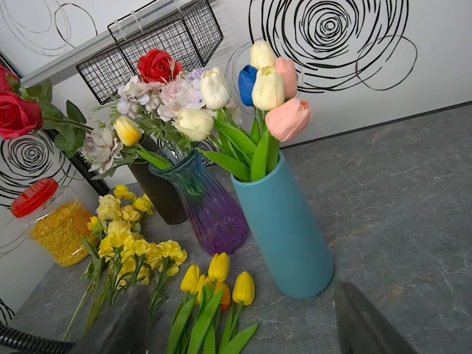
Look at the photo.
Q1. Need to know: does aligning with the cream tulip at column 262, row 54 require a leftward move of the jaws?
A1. no

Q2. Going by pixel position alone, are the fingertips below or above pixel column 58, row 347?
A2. above

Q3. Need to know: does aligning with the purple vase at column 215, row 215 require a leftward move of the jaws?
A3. yes

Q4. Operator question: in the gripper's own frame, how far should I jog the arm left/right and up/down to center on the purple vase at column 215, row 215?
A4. 5.1 centimetres to the left, then 25.2 centimetres down

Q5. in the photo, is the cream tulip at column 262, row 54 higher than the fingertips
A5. yes

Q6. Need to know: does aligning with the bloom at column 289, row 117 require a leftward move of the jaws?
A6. no

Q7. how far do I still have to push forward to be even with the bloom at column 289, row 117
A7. 18.4 centimetres

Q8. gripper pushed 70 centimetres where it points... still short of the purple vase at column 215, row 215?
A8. no

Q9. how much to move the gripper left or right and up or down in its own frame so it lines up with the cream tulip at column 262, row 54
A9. 2.2 centimetres to the right, then 2.7 centimetres up

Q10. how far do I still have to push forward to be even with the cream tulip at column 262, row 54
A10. 26.9 centimetres

